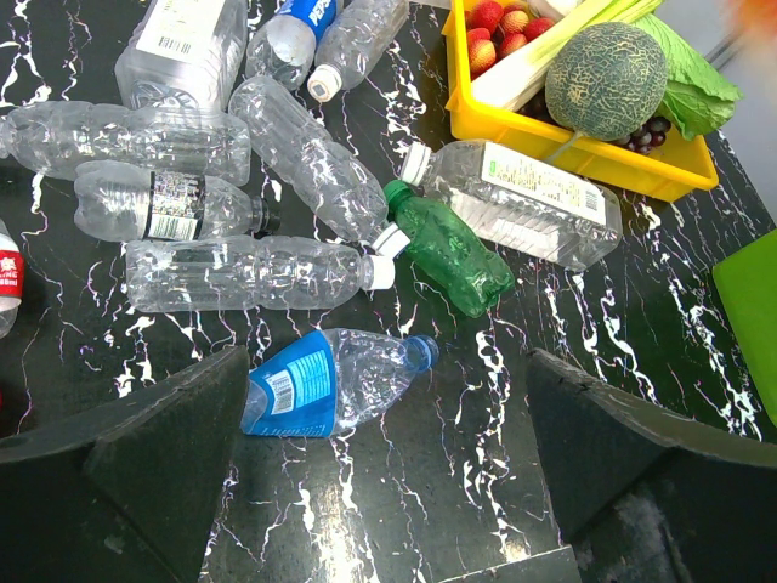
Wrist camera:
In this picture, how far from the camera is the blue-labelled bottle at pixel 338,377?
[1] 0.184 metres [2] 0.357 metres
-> [2] 0.357 metres
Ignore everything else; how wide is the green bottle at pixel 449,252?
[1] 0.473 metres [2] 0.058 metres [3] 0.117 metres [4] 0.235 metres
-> [2] 0.058 metres
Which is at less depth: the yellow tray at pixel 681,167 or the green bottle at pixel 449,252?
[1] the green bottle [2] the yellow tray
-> [1] the green bottle
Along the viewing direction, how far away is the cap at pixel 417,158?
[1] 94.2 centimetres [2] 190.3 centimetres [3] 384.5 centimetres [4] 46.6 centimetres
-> [4] 46.6 centimetres
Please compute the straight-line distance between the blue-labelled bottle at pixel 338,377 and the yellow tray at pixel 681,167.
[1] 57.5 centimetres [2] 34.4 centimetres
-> [1] 57.5 centimetres
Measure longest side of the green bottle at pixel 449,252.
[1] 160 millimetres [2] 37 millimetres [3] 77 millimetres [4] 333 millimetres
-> [1] 160 millimetres
